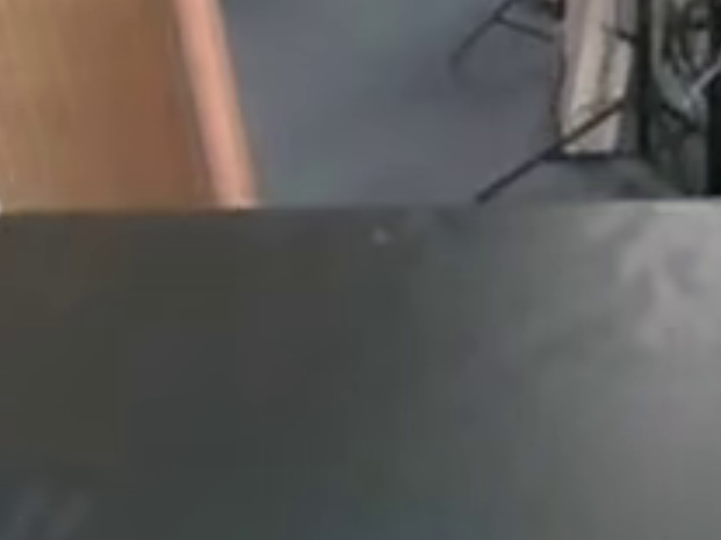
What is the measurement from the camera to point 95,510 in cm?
40.3

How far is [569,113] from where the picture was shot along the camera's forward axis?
2.730 meters

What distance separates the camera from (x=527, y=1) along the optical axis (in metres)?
3.931

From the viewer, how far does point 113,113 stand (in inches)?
81.69

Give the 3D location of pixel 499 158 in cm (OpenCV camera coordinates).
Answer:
(34.1, -26.7, 276.8)

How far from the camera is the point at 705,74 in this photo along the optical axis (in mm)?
2303

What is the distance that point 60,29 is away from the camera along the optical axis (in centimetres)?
199.5

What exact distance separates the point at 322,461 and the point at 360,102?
2890mm

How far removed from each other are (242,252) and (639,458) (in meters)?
0.247

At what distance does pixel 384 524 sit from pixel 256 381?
0.110 meters

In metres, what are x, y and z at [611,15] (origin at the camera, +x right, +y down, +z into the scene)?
(0.564, -0.567, 2.552)

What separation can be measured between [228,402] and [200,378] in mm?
24

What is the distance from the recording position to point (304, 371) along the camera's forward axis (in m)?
0.464

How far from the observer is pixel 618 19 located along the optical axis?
2539 mm

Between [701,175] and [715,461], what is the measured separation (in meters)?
2.142

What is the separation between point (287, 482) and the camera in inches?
15.84

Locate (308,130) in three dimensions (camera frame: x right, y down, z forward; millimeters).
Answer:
(-131, -368, 3104)

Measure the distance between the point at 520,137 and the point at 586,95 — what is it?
276mm
